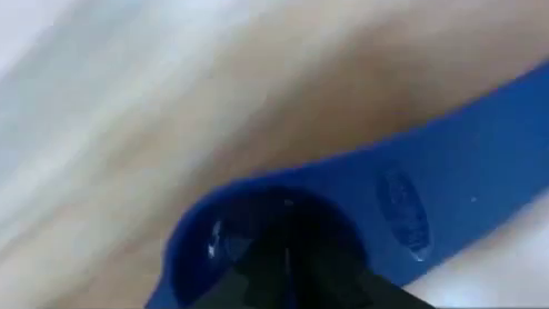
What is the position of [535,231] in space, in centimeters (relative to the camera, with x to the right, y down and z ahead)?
(8.1, 2.4, 11.5)

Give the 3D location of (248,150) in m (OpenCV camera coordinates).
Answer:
(-0.008, -0.001, 0.104)

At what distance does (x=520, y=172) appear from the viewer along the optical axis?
0.109 meters

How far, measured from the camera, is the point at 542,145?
107mm

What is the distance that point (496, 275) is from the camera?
0.119 metres

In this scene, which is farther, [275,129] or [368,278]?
[275,129]

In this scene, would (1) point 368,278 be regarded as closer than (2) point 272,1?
Yes

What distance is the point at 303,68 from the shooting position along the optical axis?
0.098m

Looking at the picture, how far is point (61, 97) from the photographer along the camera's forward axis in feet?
0.319

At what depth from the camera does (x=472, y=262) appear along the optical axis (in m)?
0.118

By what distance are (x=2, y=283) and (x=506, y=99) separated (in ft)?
0.545

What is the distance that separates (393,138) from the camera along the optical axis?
0.104 metres

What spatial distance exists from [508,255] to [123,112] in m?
0.126

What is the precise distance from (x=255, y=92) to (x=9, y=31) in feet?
0.220

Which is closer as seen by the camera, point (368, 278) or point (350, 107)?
point (368, 278)

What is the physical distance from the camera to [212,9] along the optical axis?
0.306 feet

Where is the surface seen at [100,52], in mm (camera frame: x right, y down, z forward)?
(-47, -27, 95)

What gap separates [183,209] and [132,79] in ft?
0.132

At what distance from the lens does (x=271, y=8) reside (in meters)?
0.094
